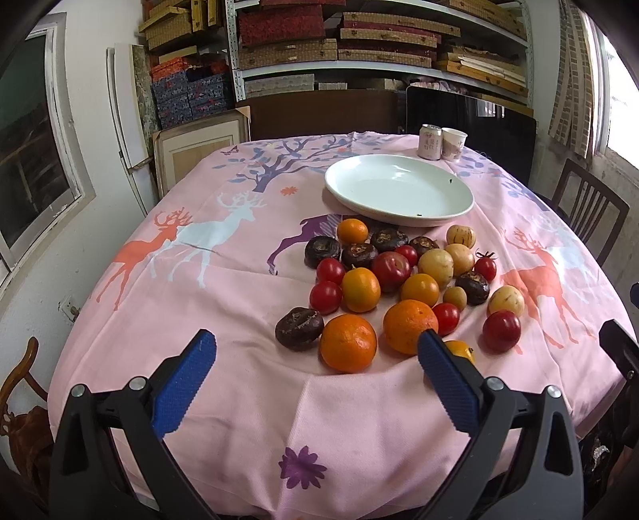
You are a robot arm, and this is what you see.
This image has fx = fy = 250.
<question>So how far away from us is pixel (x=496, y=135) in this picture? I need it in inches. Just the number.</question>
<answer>40.5</answer>
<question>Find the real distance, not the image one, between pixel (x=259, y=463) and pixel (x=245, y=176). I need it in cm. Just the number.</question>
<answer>52.1</answer>
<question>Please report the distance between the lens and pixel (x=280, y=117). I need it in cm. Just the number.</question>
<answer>117.5</answer>
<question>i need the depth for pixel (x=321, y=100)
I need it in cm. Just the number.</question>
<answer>111.8</answer>
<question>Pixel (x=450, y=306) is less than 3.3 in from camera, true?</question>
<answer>No</answer>
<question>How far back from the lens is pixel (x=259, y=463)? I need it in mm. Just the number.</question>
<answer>121</answer>
